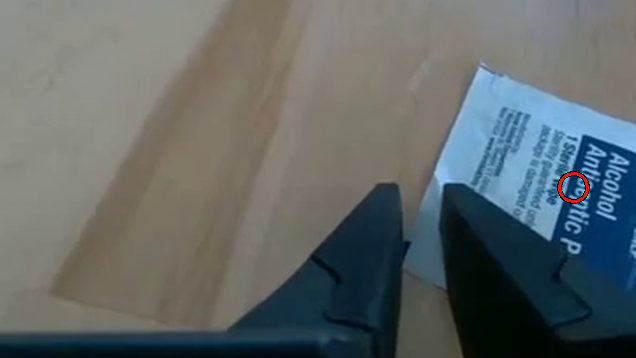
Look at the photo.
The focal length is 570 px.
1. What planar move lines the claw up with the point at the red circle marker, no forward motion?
Right 2.4 cm, up 0.8 cm
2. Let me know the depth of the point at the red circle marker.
Roughly 10.0 cm
